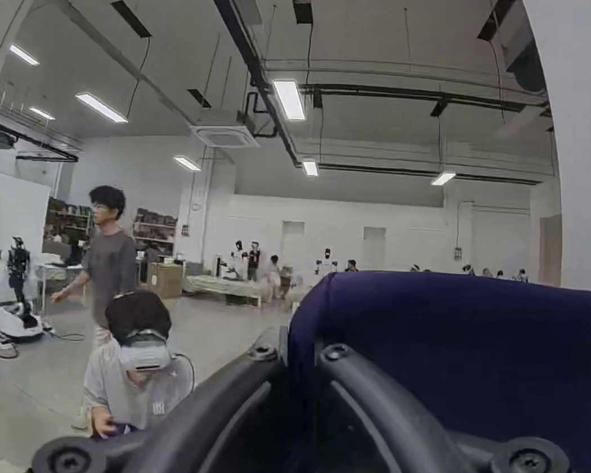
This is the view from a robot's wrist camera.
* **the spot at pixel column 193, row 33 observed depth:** 513.1 centimeters.
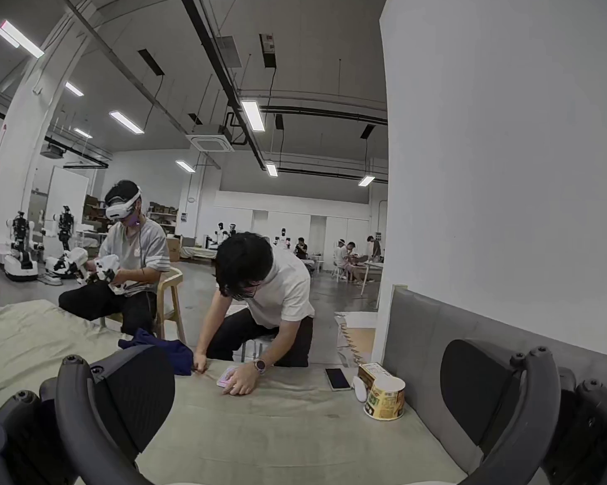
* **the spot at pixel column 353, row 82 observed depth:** 517.7 centimeters.
